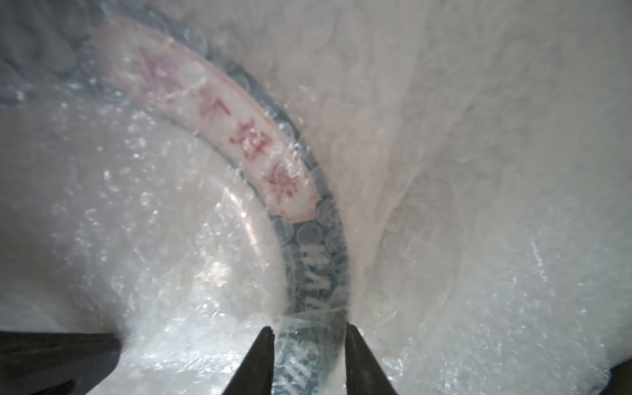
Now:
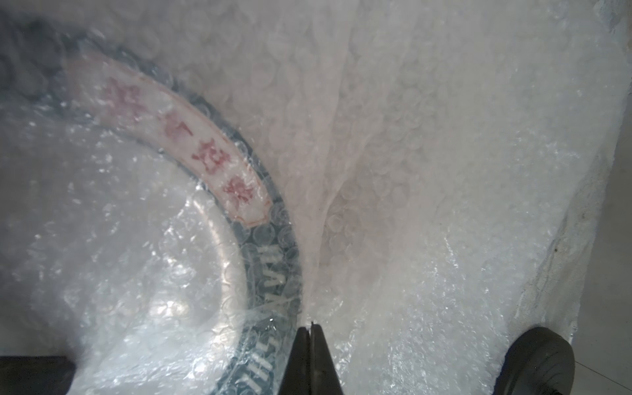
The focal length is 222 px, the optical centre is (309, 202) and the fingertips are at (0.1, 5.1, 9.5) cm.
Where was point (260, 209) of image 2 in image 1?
[306, 205]
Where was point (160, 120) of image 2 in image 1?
[194, 96]
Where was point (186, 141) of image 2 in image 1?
[223, 122]
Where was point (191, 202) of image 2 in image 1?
[228, 195]
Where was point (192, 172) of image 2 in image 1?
[229, 159]
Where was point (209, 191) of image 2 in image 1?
[248, 183]
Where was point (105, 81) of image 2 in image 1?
[133, 51]
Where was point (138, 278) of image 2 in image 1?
[177, 271]
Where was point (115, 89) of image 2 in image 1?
[145, 60]
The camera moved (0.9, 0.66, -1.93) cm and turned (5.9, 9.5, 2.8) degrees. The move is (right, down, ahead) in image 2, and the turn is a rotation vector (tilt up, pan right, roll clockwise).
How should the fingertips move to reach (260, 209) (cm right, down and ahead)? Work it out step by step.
Match in image 1: (306, 205)
Lens distortion: small
With the camera's turn undone = (306, 205) rotated by (-5.9, -9.5, -2.8) degrees = (269, 229)
Shift in y = 229 - 209 = 20 px
Pixels from centre = 229 - 202 = 27 px
Depth = (focal length * move down - pixels from centre * move ahead) / shift = (222 * 0.66 - 27 * (-1.93)) / 20 = (146.52 - (-52.11)) / 20 = 198.63 / 20 = 9.9 cm
Right of the camera = (x - centre x) * depth / focal length = (260 - 309) * 9.9 / 222 = -2.2 cm
Down from the camera = (y - centre y) * depth / focal length = (209 - 202) * 9.9 / 222 = 0.3 cm
Offset = (right, down, depth) - fingertips = (-2.2, 0.3, 9.9) - (0.1, 5.1, 9.5) = (-2.3, -4.8, 0.4) cm
Between the fingers? no
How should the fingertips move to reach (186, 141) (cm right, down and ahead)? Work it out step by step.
Match in image 1: (223, 122)
Lens distortion: small
With the camera's turn undone = (223, 122) rotated by (-5.9, -9.5, -2.8) degrees = (177, 147)
Shift in x = 177 - 186 = -9 px, too small to triangulate
Estimated depth ~ 9.0 cm
Right of the camera ~ -5.0 cm
Down from the camera ~ -2.3 cm
Offset = (right, down, depth) - fingertips = (-5.0, -2.3, 9.0) - (0.1, 5.1, 9.5) = (-5.1, -7.4, -0.5) cm
Between the fingers? no
